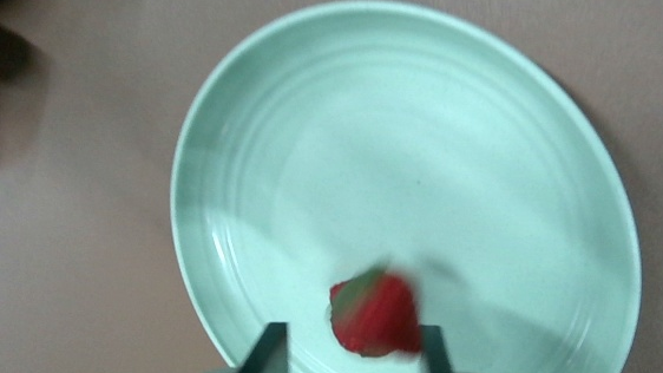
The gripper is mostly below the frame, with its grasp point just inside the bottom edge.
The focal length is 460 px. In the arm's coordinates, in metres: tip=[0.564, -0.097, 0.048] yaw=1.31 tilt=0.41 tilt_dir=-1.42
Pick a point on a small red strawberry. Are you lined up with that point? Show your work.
Small red strawberry: pixel (373, 306)
Spot straight below the gripper: (370, 341)
Offset right in the image: about -0.001 m
Offset up in the image: about 0.011 m
Image right, in the arm's axes = (cos(yaw), sin(yaw)) = (cos(1.31), sin(1.31)) = (0.258, 0.966)
Image up, in the arm's axes = (-sin(yaw), cos(yaw)) = (-0.966, 0.258)
Move = offset right * image right + offset up * image up = -0.001 * (0.258, 0.966) + 0.011 * (-0.966, 0.258) = (-0.011, 0.002) m
Target = tip + move = (0.564, -0.097) + (-0.011, 0.002) = (0.553, -0.095) m
Length of the move = sqrt((-0.011)^2 + 0.002^2) = 0.011 m
Lined up (within 0.02 m)? 0.011 < 0.02, so yes
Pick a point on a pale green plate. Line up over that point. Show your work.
Pale green plate: pixel (368, 131)
Spot straight below the gripper: (370, 341)
Offset right in the image: about -0.012 m
Offset up in the image: about 0.079 m
Image right, in the arm's axes = (cos(yaw), sin(yaw)) = (cos(1.31), sin(1.31)) = (0.258, 0.966)
Image up, in the arm's axes = (-sin(yaw), cos(yaw)) = (-0.966, 0.258)
Move = offset right * image right + offset up * image up = -0.012 * (0.258, 0.966) + 0.079 * (-0.966, 0.258) = (-0.079, 0.009) m
Target = tip + move = (0.564, -0.097) + (-0.079, 0.009) = (0.485, -0.088) m
Length of the move = sqrt((-0.079)^2 + 0.009^2) = 0.080 m
Already lined up (within 0.02 m)? 0.080 >= 0.02, so no
